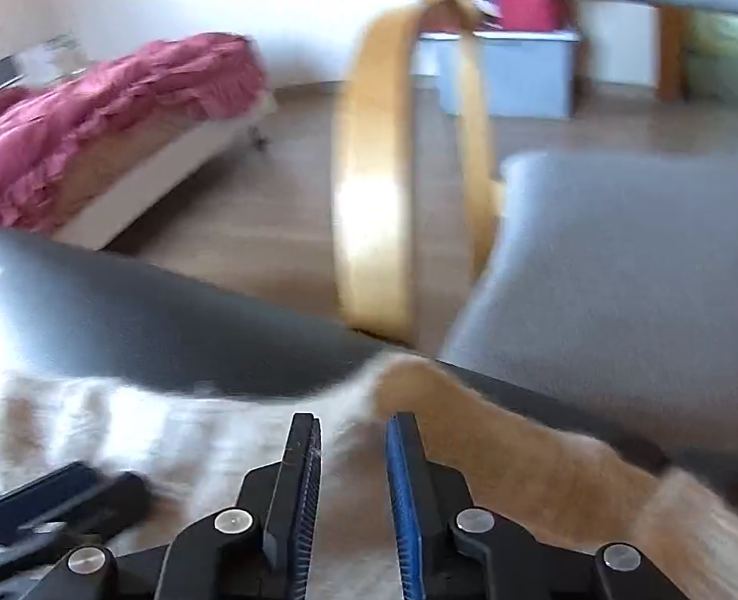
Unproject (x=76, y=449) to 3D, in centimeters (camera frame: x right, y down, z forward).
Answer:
(-11.0, 5.6, 15.3)

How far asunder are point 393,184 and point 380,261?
0.038m

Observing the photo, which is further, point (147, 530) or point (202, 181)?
point (202, 181)

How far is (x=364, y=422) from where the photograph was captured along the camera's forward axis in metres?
0.140

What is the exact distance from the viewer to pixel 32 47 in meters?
2.479

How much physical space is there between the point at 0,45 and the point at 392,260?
3.646m

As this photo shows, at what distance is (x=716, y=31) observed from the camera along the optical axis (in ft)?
6.387

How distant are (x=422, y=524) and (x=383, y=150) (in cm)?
18.8

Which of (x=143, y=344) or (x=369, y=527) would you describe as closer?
(x=369, y=527)

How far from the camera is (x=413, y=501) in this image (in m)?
0.085

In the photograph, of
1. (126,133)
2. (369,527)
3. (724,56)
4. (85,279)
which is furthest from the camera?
(724,56)

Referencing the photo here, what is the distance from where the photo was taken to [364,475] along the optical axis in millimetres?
135

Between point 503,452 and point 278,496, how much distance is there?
7.7cm

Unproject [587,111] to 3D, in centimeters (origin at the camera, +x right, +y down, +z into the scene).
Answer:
(89.5, -76.8, 174.1)

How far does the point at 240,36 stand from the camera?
1653 millimetres

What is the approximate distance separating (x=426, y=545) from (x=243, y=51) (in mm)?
1873

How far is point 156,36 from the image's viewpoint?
8.082ft

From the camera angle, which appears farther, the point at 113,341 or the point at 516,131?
the point at 516,131

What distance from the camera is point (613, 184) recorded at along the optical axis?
16.67 inches

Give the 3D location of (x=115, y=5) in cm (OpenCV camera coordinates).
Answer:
(-160.3, -190.7, 238.8)

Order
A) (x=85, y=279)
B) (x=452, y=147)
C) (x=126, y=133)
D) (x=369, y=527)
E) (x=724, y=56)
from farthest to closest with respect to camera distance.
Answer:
(x=724, y=56) > (x=452, y=147) > (x=126, y=133) > (x=85, y=279) > (x=369, y=527)

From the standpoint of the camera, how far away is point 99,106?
112.5 centimetres

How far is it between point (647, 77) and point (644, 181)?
1.825m
